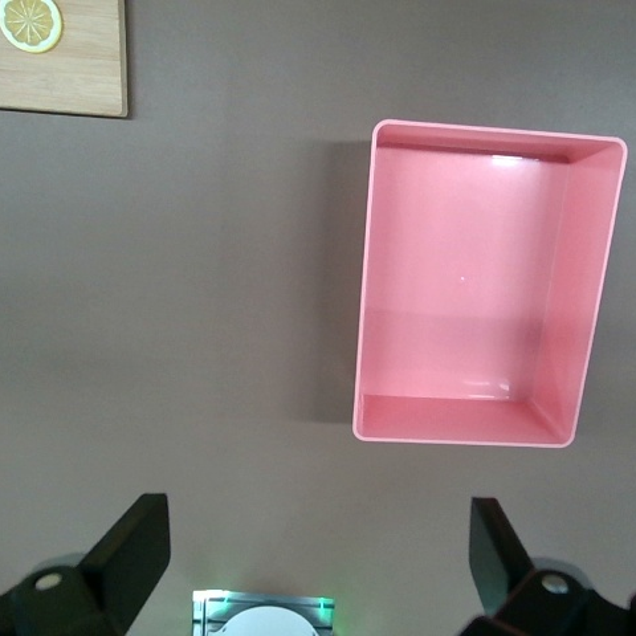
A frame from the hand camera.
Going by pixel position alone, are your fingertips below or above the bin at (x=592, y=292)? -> below
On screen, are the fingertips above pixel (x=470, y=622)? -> yes
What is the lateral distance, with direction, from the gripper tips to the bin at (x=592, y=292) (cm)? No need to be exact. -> right by 25 cm
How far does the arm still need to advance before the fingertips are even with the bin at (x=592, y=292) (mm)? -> around 363 mm
